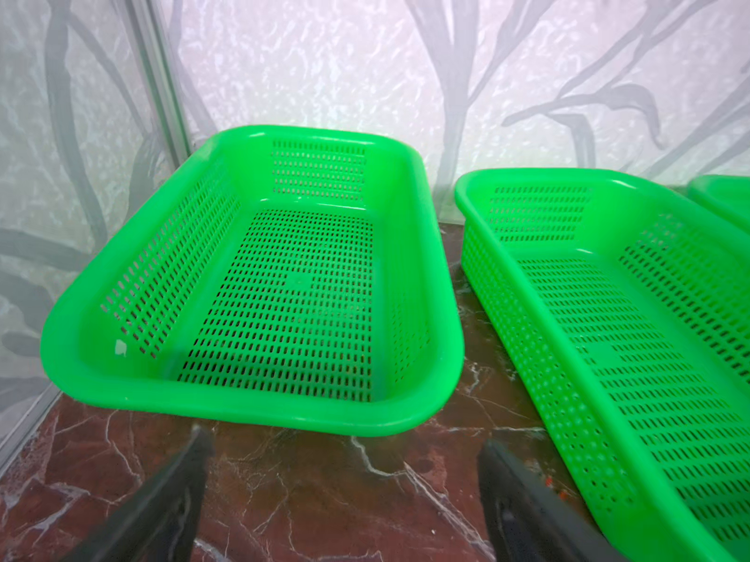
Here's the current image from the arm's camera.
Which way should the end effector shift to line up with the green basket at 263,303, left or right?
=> I'd say left.
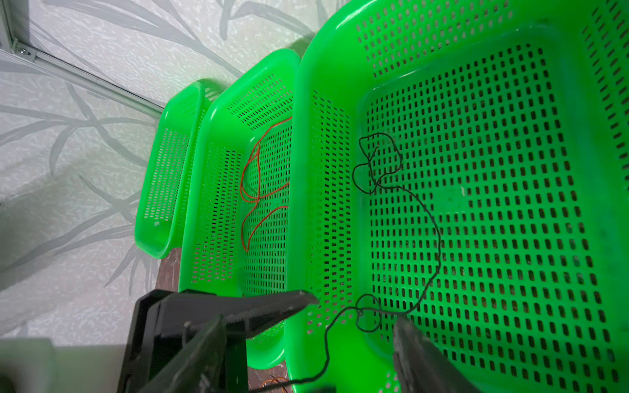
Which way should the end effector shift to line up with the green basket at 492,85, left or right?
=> I'd say right.
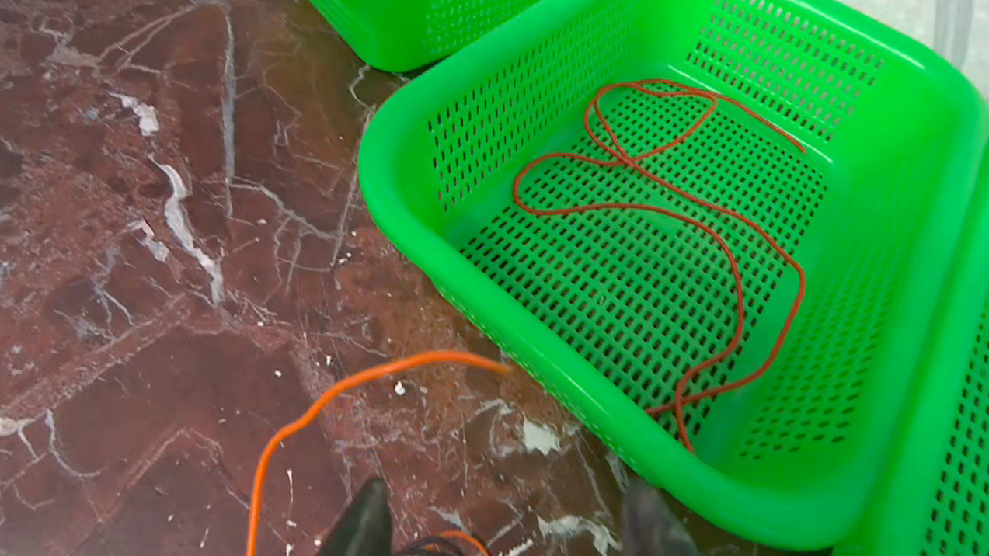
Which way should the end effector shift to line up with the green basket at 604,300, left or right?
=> I'd say right.
